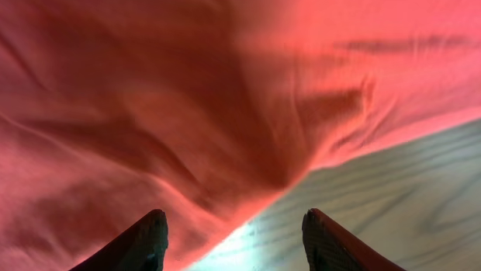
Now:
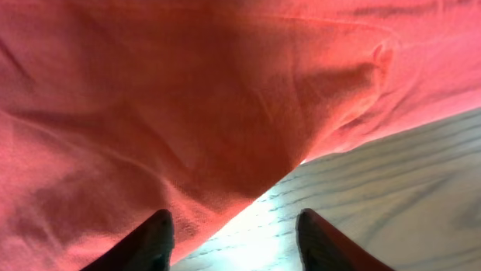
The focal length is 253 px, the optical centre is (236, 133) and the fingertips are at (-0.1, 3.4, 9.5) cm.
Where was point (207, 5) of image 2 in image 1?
[223, 30]
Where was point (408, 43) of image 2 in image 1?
[389, 73]
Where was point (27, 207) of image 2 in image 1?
[29, 218]
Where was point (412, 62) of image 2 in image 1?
[392, 89]
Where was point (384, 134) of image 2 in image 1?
[367, 151]
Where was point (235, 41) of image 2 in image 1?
[245, 64]
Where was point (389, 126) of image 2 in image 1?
[371, 144]
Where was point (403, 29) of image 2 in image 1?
[386, 62]
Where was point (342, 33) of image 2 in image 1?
[337, 63]
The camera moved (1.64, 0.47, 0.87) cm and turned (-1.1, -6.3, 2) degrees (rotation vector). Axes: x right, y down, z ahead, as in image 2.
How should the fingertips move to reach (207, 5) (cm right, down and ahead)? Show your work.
In image 1: (223, 30)
Lens distortion: small
With the camera's turn undone = (223, 30) rotated by (1.1, 6.3, -2) degrees = (247, 24)
Disparity in x = 247 - 207 = 40 px
Pixels from centre = 247 - 236 = 11 px
Depth = (focal length * move right - pixels from centre * move ahead) / disparity = (253 * 1.64 - 11 * 0.87) / 40 = (414.92 - 9.57) / 40 = 405.35 / 40 = 10.1 cm
Right of the camera = (x - centre x) * depth / focal length = (207 - 236) * 10.1 / 253 = -1.2 cm
Down from the camera = (y - centre y) * depth / focal length = (5 - 133) * 10.1 / 253 = -5.1 cm
Offset = (right, down, depth) - fingertips = (-1.2, -5.1, 10.1) - (-0.1, 3.4, 9.5) = (-1.1, -8.5, 0.6) cm
Would closing now pinch that exact spot? no
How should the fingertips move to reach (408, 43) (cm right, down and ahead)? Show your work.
In image 1: (389, 73)
Lens distortion: small
With the camera's turn undone = (389, 73) rotated by (1.1, 6.3, -2) degrees = (428, 57)
Disparity in x = 428 - 408 = 20 px
Pixels from centre = 428 - 236 = 192 px
Depth = (focal length * move right - pixels from centre * move ahead) / disparity = (253 * 1.64 - 192 * 0.87) / 20 = (414.92 - 167.04) / 20 = 247.88 / 20 = 12.4 cm
Right of the camera ~ 8.6 cm
Down from the camera ~ -4.5 cm
Offset = (right, down, depth) - fingertips = (8.6, -4.5, 12.4) - (-0.1, 3.4, 9.5) = (8.7, -7.9, 2.9) cm
Would closing now pinch that exact spot? no
